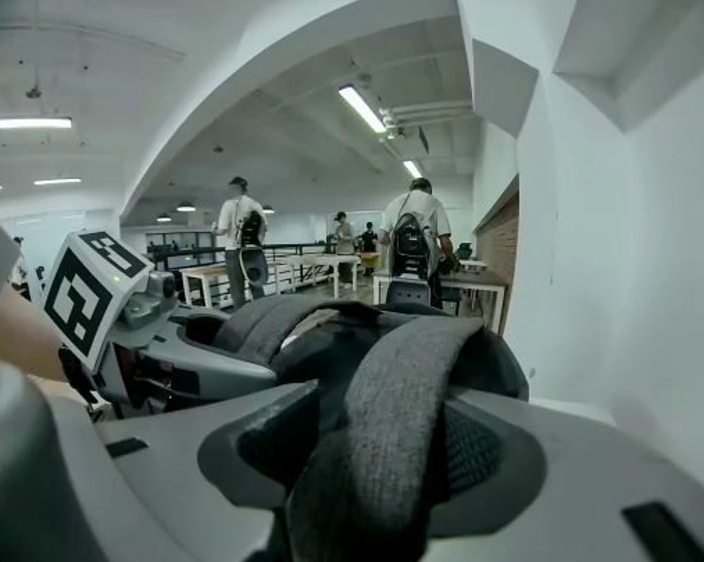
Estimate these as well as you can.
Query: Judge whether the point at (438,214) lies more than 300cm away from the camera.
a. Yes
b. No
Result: b. No
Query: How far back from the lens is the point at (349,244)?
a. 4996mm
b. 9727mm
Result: a. 4996mm
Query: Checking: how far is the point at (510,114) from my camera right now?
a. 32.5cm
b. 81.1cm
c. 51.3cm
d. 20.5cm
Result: c. 51.3cm
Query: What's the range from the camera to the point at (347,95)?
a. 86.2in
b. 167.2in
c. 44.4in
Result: a. 86.2in
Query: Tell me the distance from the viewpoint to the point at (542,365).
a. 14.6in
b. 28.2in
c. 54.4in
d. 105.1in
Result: a. 14.6in
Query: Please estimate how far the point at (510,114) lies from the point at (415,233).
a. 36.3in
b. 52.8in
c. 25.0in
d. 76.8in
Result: a. 36.3in
